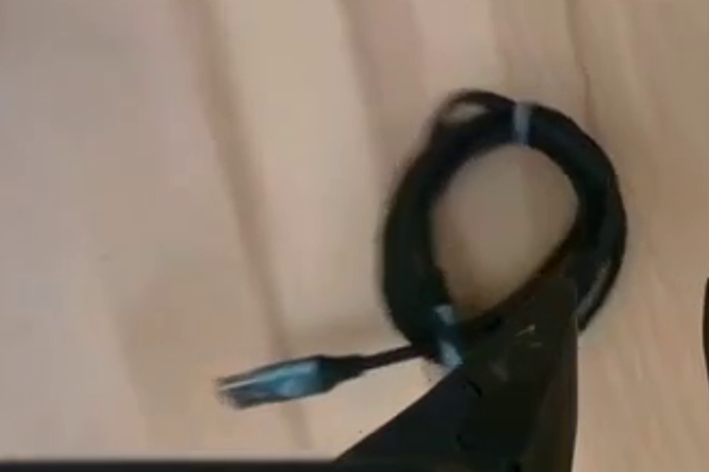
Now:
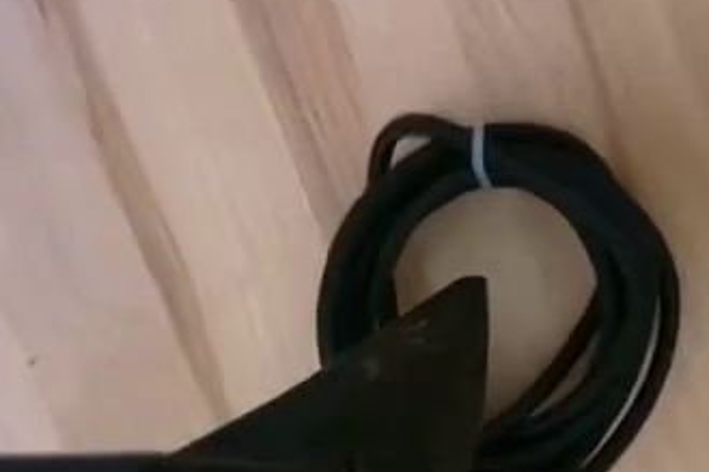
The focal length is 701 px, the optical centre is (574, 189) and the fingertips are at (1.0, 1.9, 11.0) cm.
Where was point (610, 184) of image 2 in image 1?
[596, 152]
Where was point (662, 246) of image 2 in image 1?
[619, 196]
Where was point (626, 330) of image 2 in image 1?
[592, 256]
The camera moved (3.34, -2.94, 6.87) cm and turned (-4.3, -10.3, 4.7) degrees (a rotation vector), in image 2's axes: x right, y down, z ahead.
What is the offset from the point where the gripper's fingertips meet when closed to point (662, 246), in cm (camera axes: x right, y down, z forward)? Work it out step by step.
Same point in image 1: (619, 196)
Lens distortion: small
With the camera's turn undone = (619, 196) rotated by (4.3, 10.3, -4.7) degrees = (747, 134)
Disparity in y = 134 - 246 = -112 px
Pixels from centre = 134 - 189 = -55 px
Depth = (focal length * move down - pixels from centre * move ahead) / disparity = (701 * (-2.94) - (-55) * 6.87) / (-112) = (-2060.94 - (-377.85)) / (-112) = -1683.09 / (-112) = 15.0 cm
Right of the camera = (x - centre x) * depth / focal length = (662 - 574) * 15.0 / 701 = 1.9 cm
Down from the camera = (y - centre y) * depth / focal length = (246 - 189) * 15.0 / 701 = 1.2 cm
From the fingertips = (right, down, depth) - fingertips = (1.9, 1.2, 15.0) - (1.0, 1.9, 11.0) = (0.9, -0.7, 4.0) cm
Between the fingers? no
